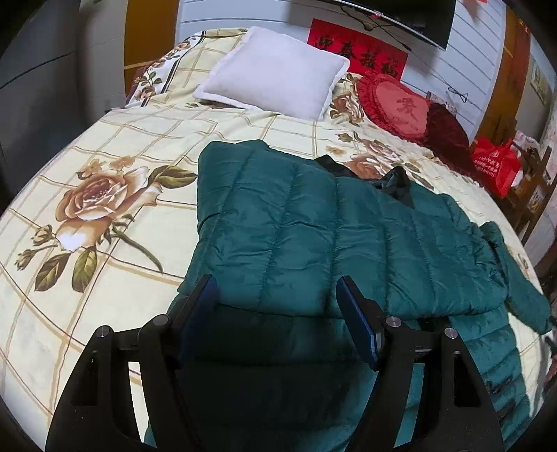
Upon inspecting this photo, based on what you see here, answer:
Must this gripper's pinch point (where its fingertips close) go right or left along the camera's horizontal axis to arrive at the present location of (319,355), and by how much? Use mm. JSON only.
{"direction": "right", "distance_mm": 29}

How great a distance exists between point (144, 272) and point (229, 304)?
3.96 inches

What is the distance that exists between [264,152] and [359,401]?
0.799 feet

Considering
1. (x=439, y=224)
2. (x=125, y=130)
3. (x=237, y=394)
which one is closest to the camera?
(x=237, y=394)

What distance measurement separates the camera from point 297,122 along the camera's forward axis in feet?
1.653

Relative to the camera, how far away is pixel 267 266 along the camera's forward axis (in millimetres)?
151

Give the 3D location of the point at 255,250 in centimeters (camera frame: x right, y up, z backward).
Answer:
(-1.5, -1.6, -15.7)

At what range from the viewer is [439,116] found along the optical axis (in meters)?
0.757

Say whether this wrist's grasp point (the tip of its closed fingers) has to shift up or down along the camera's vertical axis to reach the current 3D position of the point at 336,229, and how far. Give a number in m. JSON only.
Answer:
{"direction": "up", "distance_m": 0.033}

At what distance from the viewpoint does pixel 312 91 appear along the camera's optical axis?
54.7 cm

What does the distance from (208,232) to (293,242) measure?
0.067m

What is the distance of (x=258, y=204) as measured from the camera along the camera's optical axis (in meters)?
0.178

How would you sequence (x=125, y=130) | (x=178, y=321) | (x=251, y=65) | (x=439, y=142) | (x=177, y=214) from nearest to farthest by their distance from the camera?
(x=178, y=321) → (x=177, y=214) → (x=125, y=130) → (x=251, y=65) → (x=439, y=142)

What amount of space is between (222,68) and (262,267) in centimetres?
64.1

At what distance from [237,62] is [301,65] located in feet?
0.647

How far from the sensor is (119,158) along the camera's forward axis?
0.293 metres

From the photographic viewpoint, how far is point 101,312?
0.440 ft

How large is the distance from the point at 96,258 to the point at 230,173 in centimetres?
17.2

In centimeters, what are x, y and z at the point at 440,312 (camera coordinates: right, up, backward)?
(14.8, -7.6, -13.9)

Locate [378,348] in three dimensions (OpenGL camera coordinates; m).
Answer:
(0.037, -0.044, -0.062)

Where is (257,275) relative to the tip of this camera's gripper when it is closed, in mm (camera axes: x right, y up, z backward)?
(-12, 2, -17)

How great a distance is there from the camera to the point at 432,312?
138 mm

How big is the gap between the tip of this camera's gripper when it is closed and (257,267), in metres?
0.024

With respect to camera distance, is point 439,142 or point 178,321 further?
point 439,142

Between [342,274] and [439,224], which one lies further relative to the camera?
[439,224]

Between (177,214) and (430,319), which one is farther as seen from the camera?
(177,214)

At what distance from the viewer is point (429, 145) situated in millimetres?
759
